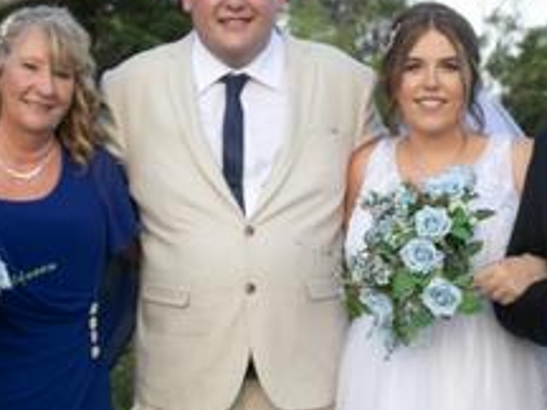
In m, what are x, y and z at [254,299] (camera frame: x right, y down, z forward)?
(-0.06, 0.29, 5.16)

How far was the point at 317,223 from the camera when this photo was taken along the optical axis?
17.1ft

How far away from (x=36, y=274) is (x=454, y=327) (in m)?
1.24

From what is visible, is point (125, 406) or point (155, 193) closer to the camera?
point (155, 193)

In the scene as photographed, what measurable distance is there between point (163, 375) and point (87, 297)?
1.30ft

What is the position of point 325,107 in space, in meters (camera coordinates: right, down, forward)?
(0.17, -0.31, 5.36)

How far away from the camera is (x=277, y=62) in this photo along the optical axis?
17.7ft

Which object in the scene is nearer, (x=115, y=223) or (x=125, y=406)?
(x=115, y=223)

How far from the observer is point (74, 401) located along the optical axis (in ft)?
16.4

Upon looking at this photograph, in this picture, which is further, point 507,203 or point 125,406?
point 125,406

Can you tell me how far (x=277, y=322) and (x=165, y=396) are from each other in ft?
1.39

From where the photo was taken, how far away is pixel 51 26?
5008 millimetres

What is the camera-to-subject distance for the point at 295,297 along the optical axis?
5.18 m

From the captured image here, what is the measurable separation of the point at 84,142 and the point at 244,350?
0.80 m

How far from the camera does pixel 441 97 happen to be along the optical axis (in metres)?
5.03

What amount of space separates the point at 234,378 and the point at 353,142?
861 millimetres

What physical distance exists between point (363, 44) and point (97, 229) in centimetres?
2354

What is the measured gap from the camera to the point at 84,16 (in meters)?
21.1

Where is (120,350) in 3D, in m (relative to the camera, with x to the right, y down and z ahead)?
(-0.47, 0.45, 5.19)

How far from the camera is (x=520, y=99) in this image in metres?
21.6

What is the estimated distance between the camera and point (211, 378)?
5.16 m
